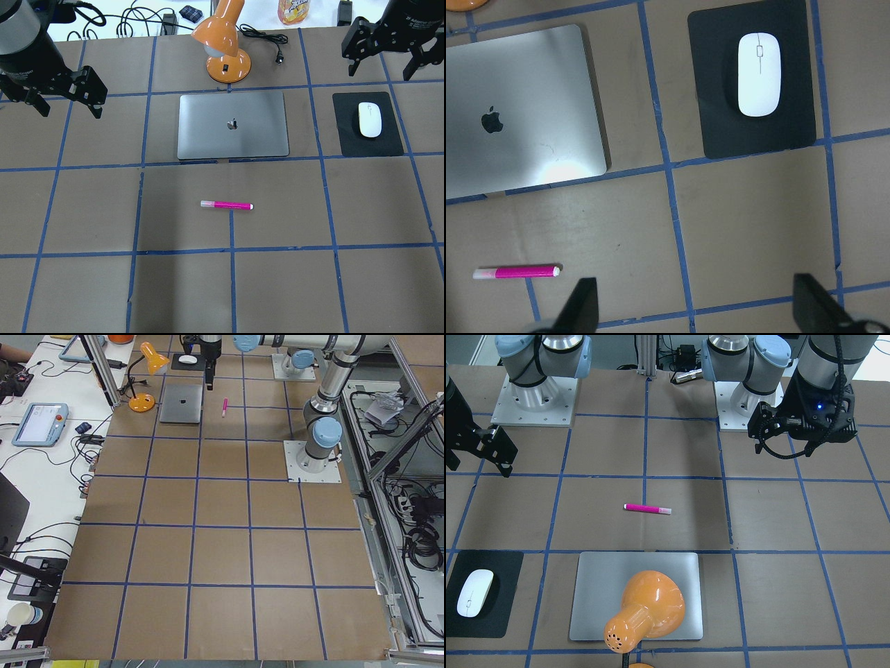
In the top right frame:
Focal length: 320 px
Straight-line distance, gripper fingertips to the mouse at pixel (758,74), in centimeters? 34.9
